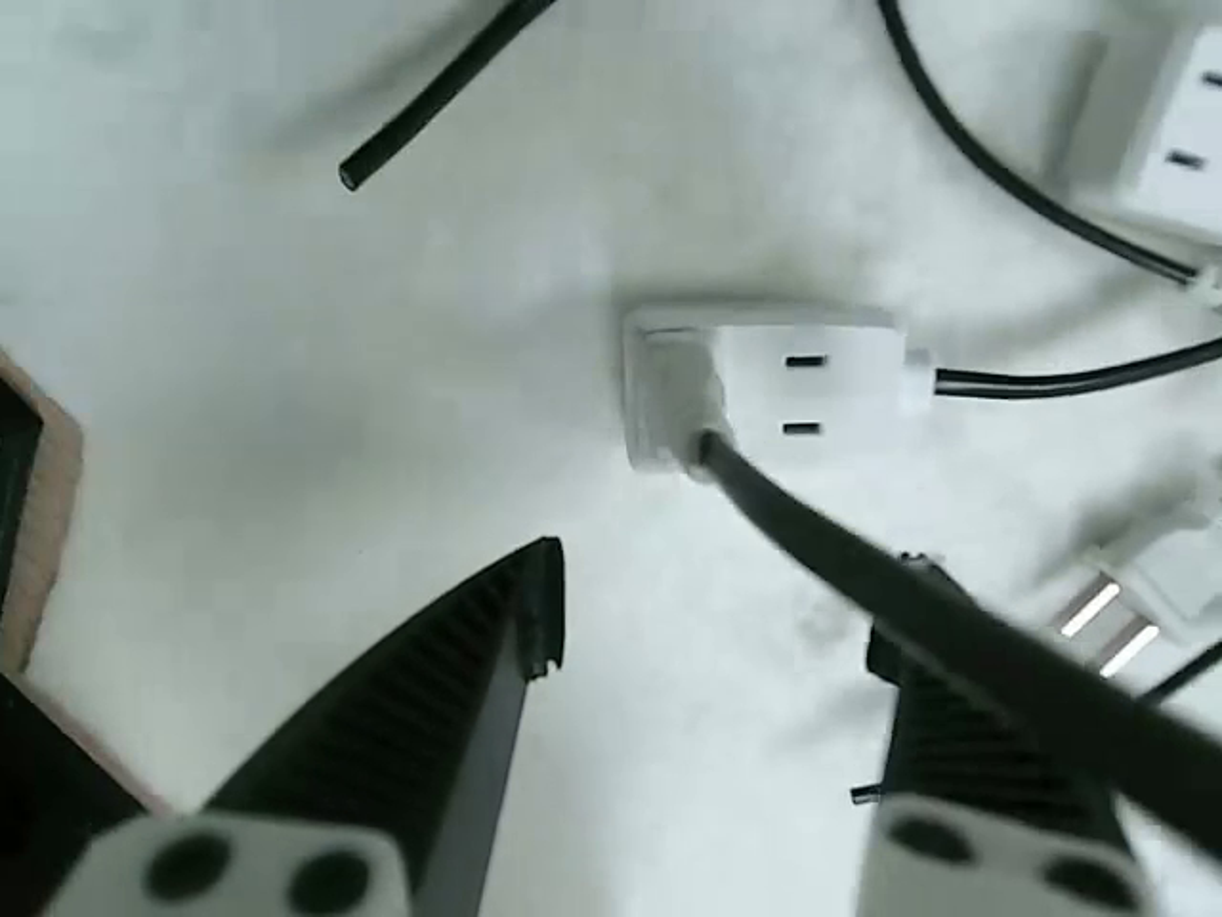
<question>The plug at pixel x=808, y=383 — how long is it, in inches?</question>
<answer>The length of the plug at pixel x=808, y=383 is about 2.2 inches.</answer>
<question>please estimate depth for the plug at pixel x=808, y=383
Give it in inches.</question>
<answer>The plug at pixel x=808, y=383 has a depth from the camera of 6.0 inches.</answer>
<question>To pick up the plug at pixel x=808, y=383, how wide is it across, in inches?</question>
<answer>To fit around the plug at pixel x=808, y=383, the fingers should spread 1.1 inches.</answer>
